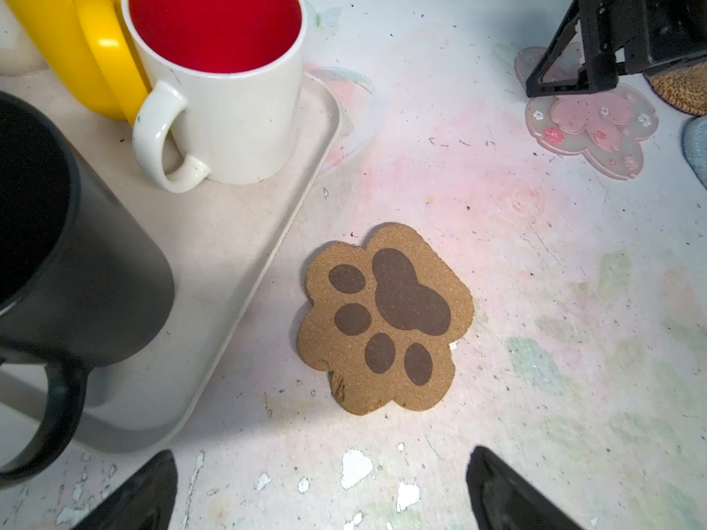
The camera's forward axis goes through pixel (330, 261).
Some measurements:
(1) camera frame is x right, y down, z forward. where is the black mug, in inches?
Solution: (-3.1, -0.1, 3.3)
